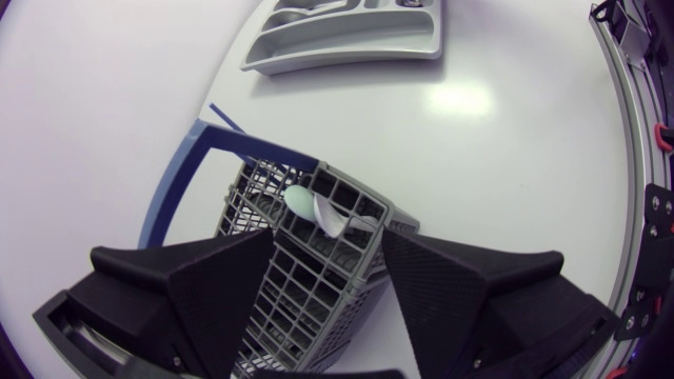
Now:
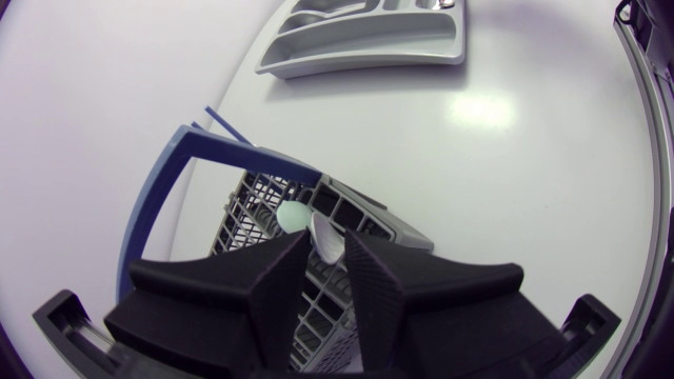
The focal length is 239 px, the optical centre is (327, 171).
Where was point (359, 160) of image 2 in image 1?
[345, 150]
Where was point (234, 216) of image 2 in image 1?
[234, 205]
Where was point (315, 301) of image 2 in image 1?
[321, 275]
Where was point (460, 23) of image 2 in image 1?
[438, 20]
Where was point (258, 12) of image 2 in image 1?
[239, 9]
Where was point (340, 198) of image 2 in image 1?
[337, 180]
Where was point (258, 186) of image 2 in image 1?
[256, 178]
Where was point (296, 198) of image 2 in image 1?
[297, 183]
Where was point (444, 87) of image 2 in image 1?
[423, 80]
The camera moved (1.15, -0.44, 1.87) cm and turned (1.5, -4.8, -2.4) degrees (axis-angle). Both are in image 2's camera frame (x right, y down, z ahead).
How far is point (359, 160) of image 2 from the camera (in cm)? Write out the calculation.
Same point in image 1: (345, 150)
Lens distortion: small
Without the rotation = (345, 150) rotated by (-1.5, 4.8, 2.4) degrees = (366, 157)
Parallax in x = 366 - 359 = 7 px, too small to triangulate
Estimated depth: about 28.3 cm
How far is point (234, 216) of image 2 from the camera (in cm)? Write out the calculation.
Same point in image 1: (234, 205)
Lens distortion: small
Without the rotation = (234, 205) rotated by (-1.5, 4.8, 2.4) degrees = (255, 207)
Parallax in x = 255 - 234 = 21 px
Pixels from centre = 255 - 327 = -72 px
Depth = (focal length * move right - pixels from centre * move ahead) / parallax = (239 * 1.15 - (-72) * 1.87) / 21 = (274.85 - (-134.64)) / 21 = 409.49 / 21 = 19.5 cm
